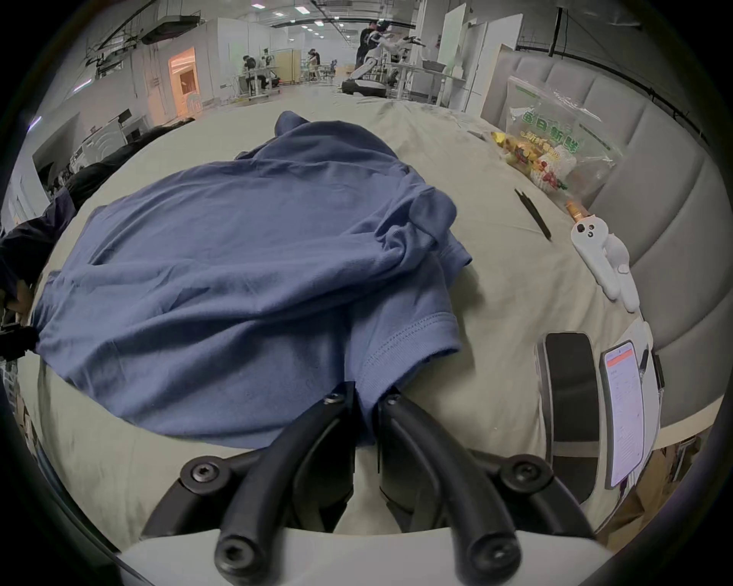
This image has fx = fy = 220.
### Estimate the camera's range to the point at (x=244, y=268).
About 13.2 cm.

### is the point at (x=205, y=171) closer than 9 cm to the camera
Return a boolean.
False

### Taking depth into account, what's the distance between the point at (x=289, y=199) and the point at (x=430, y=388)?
About 19.5 cm.

